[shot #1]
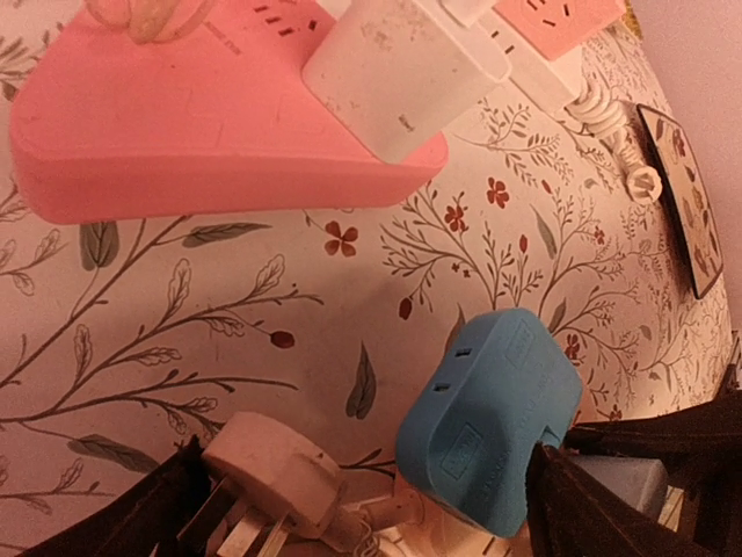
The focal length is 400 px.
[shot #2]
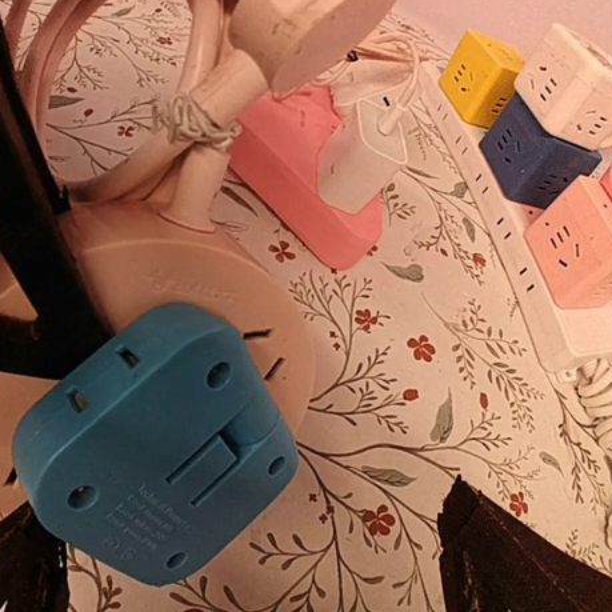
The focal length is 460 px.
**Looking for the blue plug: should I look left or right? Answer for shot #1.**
Right.

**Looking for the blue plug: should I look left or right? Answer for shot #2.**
Left.

